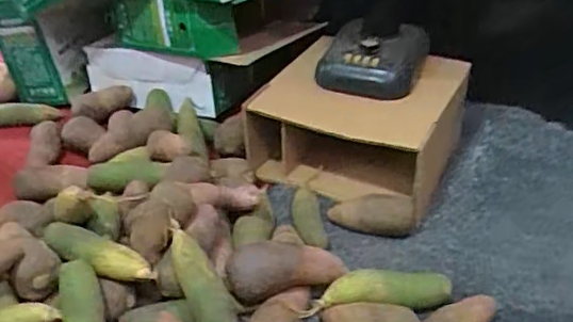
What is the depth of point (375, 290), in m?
0.887
